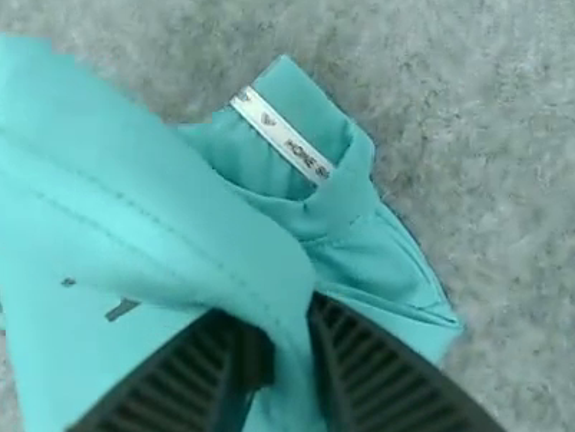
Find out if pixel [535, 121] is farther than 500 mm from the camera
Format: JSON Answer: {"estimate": false}
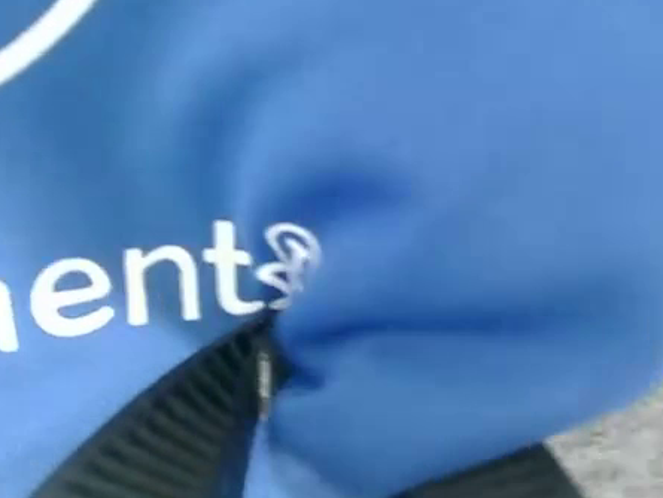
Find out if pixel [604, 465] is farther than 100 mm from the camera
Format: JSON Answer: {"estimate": true}
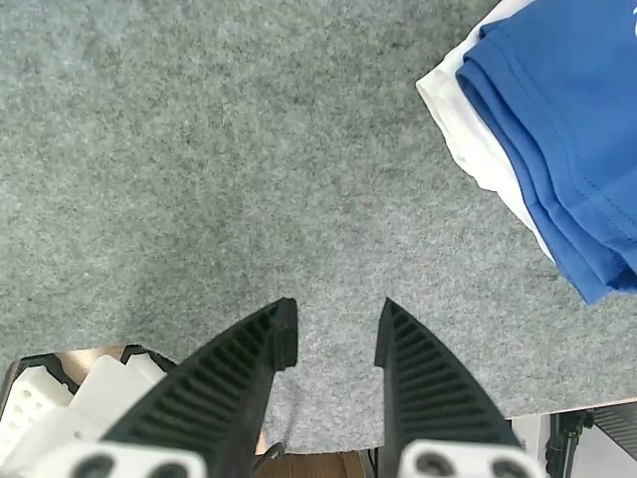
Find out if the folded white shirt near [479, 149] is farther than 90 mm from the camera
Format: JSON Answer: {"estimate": true}
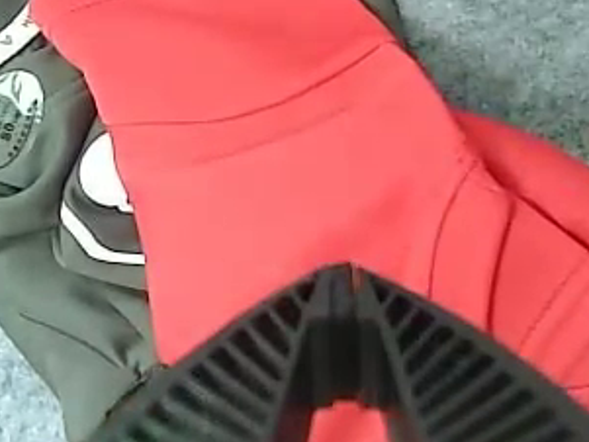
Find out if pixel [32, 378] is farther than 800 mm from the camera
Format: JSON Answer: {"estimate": false}
